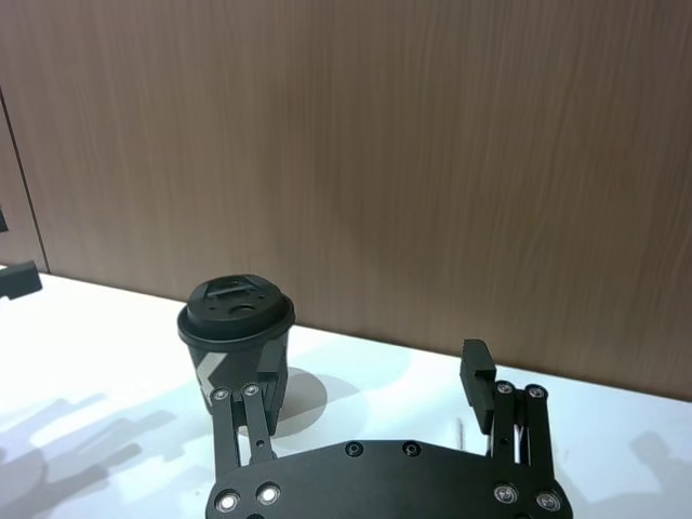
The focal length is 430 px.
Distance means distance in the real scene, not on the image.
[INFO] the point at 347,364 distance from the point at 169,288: 269 mm
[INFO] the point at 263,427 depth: 140 mm
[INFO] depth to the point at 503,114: 350 mm
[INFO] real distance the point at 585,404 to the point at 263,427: 347 mm
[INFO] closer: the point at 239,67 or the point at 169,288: The point at 239,67
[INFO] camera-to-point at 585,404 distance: 378 mm
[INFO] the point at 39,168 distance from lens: 550 mm
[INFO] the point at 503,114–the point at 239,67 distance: 250 mm
